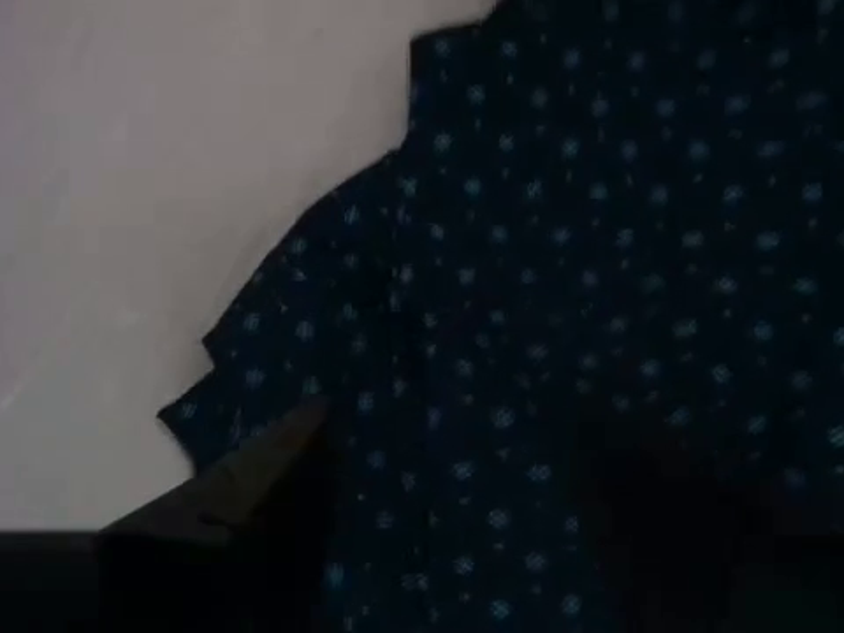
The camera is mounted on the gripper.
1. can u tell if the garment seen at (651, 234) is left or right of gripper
Right.
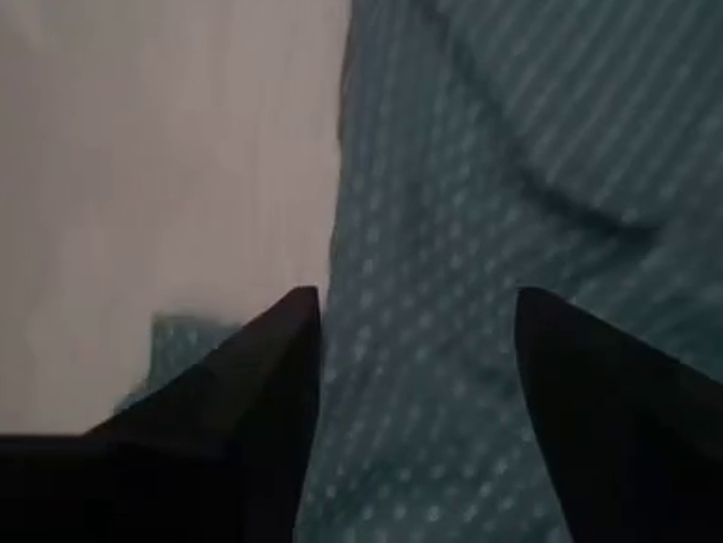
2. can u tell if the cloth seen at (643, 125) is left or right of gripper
Right.
